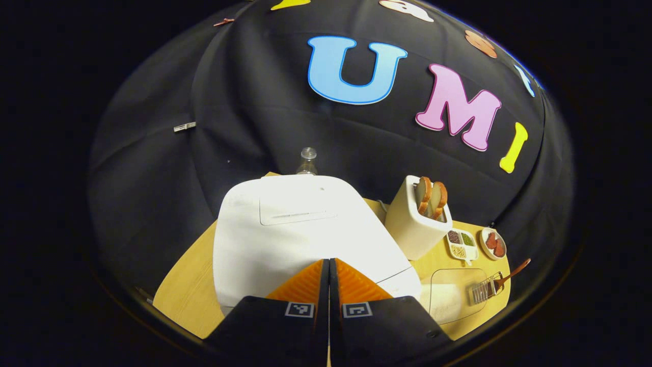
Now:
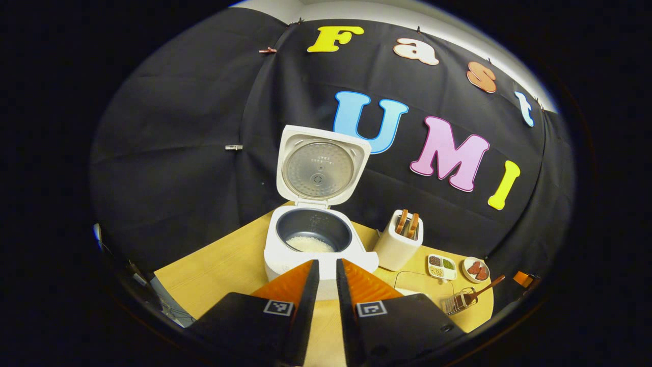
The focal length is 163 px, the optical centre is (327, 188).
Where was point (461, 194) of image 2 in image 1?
[474, 153]
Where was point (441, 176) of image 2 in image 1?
[453, 132]
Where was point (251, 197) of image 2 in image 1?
[217, 181]
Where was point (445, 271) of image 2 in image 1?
[467, 250]
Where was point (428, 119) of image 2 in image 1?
[433, 66]
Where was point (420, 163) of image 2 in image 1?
[428, 115]
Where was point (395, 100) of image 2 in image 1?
[389, 44]
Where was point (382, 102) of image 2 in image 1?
[372, 45]
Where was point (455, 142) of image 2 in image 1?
[466, 94]
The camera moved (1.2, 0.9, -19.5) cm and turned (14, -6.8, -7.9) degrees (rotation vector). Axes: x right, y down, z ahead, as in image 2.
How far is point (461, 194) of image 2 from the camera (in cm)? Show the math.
In image 1: (474, 153)
Lens distortion: too large to triangulate
Depth by eye ≈ 55.9 cm
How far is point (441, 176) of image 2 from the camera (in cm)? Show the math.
In image 1: (453, 132)
Lens distortion: too large to triangulate
Depth by eye ≈ 58.4 cm
